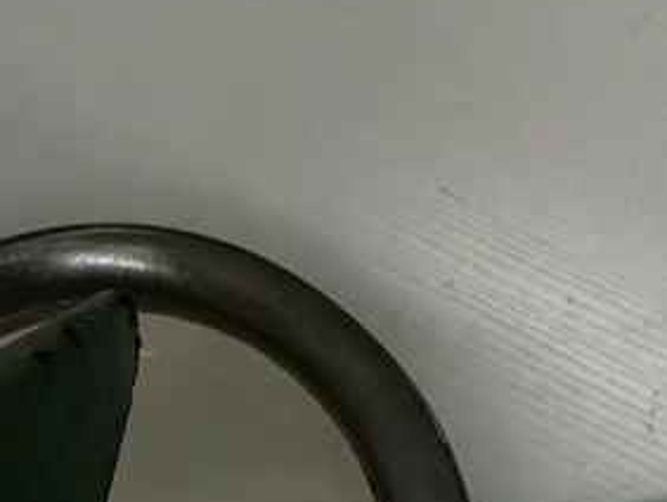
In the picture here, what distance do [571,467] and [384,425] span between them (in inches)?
2.78

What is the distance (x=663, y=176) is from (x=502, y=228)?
0.186 ft

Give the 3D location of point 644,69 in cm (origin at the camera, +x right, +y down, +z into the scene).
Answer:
(10.4, -6.1, 30.1)

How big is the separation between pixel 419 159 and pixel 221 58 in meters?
0.07

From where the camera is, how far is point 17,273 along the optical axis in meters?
0.28

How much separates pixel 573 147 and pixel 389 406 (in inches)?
4.18

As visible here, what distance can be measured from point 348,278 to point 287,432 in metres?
0.05

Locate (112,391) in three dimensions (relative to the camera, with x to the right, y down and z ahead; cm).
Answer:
(-3.2, 2.0, 14.1)

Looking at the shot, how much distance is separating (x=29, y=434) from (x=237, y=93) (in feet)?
0.69

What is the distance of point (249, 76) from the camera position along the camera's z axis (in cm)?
31.0

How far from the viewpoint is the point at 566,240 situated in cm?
30.0

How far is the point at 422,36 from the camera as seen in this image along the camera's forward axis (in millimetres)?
307

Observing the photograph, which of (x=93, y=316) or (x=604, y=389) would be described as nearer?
(x=93, y=316)

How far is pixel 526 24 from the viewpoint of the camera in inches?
11.99

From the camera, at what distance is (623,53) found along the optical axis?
0.990 ft

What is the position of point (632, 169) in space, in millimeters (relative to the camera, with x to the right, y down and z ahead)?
(99, -27, 299)

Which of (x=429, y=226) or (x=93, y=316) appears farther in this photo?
(x=429, y=226)

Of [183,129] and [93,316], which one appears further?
[183,129]

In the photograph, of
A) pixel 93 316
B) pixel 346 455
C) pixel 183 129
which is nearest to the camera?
pixel 93 316

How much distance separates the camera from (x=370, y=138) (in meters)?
0.31

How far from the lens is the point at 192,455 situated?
29.3cm

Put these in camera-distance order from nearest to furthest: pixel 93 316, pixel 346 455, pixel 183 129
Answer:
pixel 93 316 < pixel 346 455 < pixel 183 129

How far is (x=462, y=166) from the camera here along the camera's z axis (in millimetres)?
303
